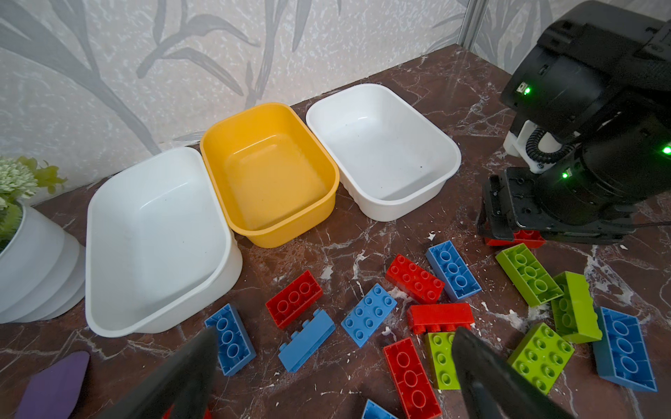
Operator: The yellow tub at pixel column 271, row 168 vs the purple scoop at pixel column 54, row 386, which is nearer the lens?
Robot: purple scoop
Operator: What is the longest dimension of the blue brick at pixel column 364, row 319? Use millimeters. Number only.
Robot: 63
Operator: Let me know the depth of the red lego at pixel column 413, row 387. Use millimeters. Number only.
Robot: 236
